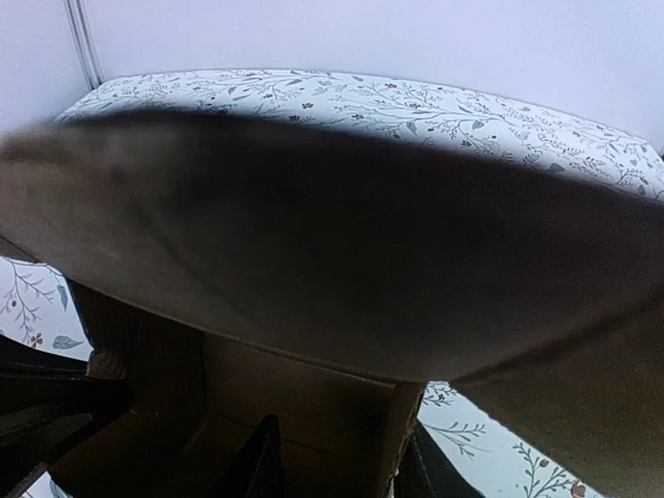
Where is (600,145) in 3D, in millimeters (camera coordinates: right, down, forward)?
(404, -153, 415)

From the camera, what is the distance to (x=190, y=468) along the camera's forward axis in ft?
0.454

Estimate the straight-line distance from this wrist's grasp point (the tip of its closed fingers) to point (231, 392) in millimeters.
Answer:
85

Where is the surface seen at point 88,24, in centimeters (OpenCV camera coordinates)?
(-52.1, -47.3, 52.3)

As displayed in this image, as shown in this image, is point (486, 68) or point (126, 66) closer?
point (486, 68)

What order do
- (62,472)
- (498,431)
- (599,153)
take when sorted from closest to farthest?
(62,472), (498,431), (599,153)

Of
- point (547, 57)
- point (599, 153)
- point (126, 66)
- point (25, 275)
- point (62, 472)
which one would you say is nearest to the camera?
point (62, 472)

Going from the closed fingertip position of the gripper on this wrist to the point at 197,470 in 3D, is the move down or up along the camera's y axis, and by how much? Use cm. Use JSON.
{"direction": "down", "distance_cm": 5.5}

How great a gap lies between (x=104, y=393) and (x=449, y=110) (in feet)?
1.609

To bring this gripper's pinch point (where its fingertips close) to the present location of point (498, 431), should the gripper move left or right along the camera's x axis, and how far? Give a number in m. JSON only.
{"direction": "right", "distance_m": 0.098}

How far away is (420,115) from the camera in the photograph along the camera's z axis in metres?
0.434

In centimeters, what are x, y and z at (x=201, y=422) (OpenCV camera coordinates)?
(-6.6, 8.9, 15.5)

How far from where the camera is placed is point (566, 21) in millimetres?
379

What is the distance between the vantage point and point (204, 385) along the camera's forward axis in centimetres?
15.7

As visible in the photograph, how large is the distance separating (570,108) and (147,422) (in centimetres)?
67.3

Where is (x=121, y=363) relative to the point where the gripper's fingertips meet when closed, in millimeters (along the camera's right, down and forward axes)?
(-74, -13, 9)

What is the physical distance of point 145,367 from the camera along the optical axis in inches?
4.61

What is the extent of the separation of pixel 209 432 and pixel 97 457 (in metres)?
0.065

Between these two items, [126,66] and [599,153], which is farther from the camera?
[126,66]

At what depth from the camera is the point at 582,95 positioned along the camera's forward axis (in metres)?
0.454

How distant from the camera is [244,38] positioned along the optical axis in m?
0.528

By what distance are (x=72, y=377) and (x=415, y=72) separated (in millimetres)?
582

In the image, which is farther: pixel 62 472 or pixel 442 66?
pixel 442 66

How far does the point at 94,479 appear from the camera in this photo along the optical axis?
3.62 inches

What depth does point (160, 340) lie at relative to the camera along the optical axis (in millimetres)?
124

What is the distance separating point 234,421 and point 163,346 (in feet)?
0.199

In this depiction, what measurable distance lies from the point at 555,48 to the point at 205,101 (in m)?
0.548
